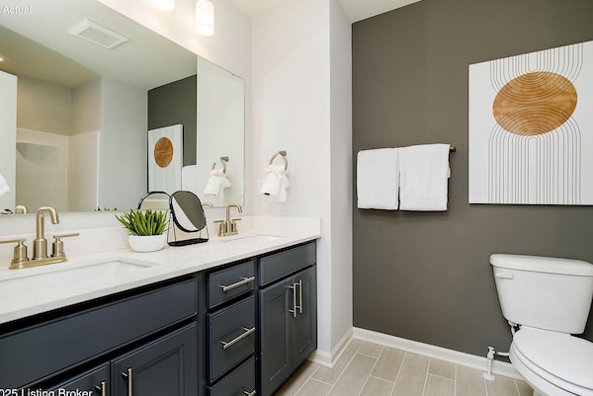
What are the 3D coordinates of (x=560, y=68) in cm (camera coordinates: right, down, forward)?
(148, -72, 157)

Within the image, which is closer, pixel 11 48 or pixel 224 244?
pixel 11 48

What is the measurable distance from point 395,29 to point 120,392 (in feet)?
8.29

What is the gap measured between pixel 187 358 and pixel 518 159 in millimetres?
1999

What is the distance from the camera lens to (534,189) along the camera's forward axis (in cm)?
163

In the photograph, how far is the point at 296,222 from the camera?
1.96m

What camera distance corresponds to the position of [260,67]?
7.11 ft

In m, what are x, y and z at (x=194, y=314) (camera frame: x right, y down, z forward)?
(-0.37, 0.42, 1.00)

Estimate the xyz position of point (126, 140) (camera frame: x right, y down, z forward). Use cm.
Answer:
(-84, -28, 139)

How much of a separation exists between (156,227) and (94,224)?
0.84 ft

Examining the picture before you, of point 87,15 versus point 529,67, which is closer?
point 87,15

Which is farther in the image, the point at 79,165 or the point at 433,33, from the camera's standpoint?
the point at 433,33

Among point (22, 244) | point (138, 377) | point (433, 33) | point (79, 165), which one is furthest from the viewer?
point (433, 33)

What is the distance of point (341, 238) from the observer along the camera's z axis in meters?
2.01

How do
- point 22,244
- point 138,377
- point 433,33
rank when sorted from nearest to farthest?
point 138,377 → point 22,244 → point 433,33

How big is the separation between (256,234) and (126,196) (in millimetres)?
857

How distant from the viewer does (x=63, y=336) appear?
0.68 meters

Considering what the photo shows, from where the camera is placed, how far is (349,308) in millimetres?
2139

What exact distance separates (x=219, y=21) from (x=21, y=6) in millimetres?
1110

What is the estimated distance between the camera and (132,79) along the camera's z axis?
1425 millimetres

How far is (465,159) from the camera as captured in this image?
1.82 meters

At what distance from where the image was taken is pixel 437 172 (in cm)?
180

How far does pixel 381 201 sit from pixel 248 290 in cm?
115
